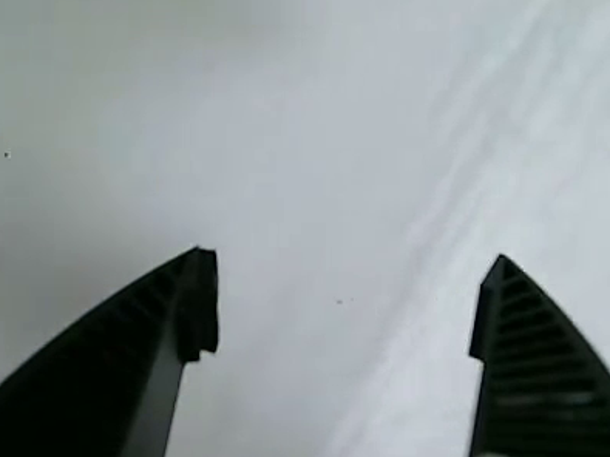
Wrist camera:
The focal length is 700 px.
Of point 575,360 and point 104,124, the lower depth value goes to point 575,360.
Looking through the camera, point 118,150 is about 210 mm away.
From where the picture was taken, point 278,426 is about 219 mm away.
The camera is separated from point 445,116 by 204 mm.
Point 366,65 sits 203 mm from the camera.
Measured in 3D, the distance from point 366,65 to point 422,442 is 113 mm.
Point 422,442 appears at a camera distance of 217 mm.
